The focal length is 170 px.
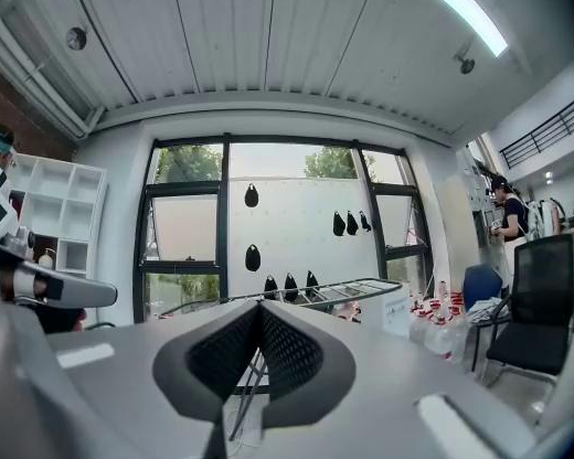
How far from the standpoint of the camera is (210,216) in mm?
1579

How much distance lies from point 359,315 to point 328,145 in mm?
1958

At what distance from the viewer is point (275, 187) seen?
5.798 ft

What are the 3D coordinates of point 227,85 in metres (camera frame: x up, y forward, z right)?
(1.523, 1.331, -0.576)

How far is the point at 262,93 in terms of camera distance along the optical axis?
144.9 centimetres

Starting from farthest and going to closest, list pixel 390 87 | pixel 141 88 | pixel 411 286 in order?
pixel 411 286 → pixel 390 87 → pixel 141 88

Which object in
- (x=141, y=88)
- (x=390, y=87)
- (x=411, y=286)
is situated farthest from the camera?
(x=411, y=286)

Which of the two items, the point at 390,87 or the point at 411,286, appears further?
the point at 411,286

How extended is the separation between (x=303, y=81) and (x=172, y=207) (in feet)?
6.44

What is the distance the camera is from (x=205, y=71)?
110.6 centimetres

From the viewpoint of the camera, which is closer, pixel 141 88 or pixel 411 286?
pixel 141 88

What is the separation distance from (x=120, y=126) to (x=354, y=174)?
293.8cm

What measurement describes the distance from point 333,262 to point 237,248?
1.00 metres

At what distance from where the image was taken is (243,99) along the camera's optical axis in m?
1.39

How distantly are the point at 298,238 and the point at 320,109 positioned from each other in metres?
1.45

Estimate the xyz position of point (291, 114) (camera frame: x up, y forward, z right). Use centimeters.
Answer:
(126.6, 161.6, 8.8)

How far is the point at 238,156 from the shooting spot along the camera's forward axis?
1747 millimetres

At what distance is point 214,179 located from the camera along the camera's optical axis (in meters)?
1.61

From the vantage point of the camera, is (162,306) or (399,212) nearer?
(162,306)

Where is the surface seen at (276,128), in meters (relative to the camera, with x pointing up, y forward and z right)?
(1.180, 1.760, -0.097)

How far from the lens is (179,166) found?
1569 millimetres

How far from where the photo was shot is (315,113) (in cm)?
167.8

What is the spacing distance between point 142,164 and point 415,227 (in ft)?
11.56
